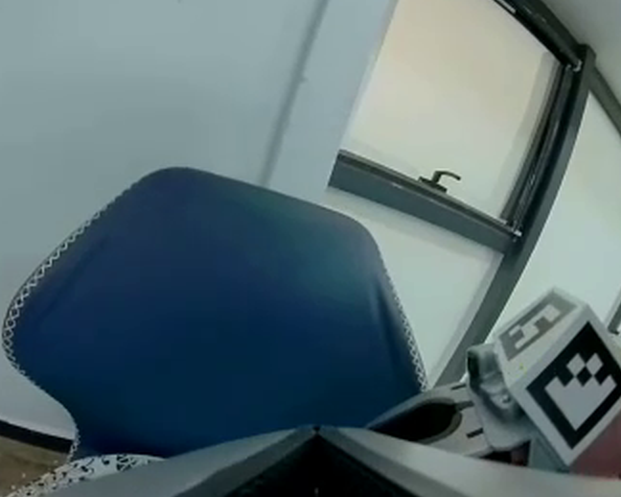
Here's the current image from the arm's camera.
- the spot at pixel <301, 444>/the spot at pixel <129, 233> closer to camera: the spot at pixel <301, 444>
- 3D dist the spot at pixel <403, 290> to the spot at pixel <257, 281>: 31.8 inches
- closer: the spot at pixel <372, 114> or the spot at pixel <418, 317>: the spot at pixel <372, 114>
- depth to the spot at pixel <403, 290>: 39.4 inches
